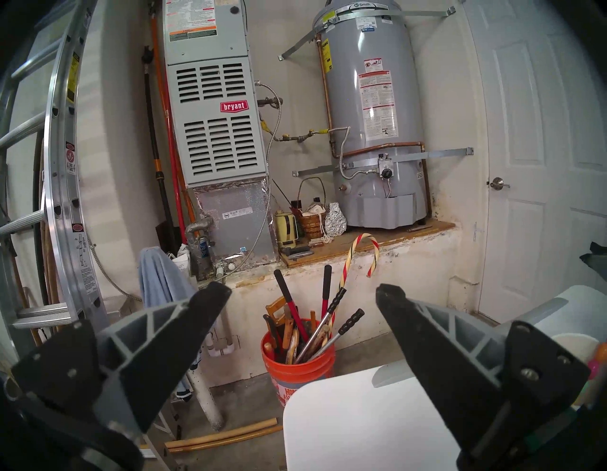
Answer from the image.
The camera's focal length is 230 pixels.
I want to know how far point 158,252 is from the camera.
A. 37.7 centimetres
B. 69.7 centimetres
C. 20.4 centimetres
B
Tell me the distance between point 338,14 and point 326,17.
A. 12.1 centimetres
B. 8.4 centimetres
B
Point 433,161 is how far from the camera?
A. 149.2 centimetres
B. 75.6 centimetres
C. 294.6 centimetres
A
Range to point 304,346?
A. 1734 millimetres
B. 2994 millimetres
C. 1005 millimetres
C
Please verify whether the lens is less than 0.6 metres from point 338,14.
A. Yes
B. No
B
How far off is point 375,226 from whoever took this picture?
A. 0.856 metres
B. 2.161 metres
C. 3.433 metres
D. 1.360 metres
D
